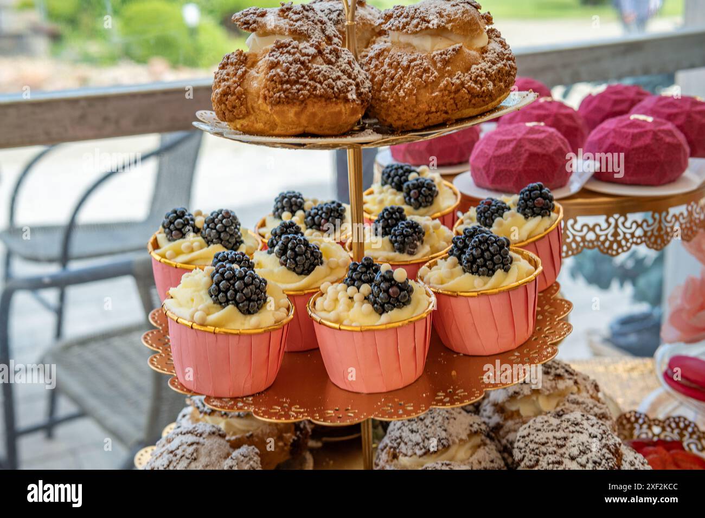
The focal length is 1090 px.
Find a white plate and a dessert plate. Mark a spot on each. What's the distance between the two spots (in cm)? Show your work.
White plate: at (557, 193), depth ≈ 81.1 cm
Dessert plate: at (365, 131), depth ≈ 60.2 cm
Offset across the image ≈ 14.7 cm
Depth offset = 81.1 - 60.2 = 20.9 cm
Straight-line distance = √(offset across the image² + depth offset²) = √(14.7² + 20.9²) = 25.6 cm
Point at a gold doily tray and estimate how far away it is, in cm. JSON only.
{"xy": [354, 407], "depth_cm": 59.2}
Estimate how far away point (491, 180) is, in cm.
81.7
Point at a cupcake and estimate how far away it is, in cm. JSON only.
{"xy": [227, 328], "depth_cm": 59.0}
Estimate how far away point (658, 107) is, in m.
0.921
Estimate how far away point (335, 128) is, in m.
0.578
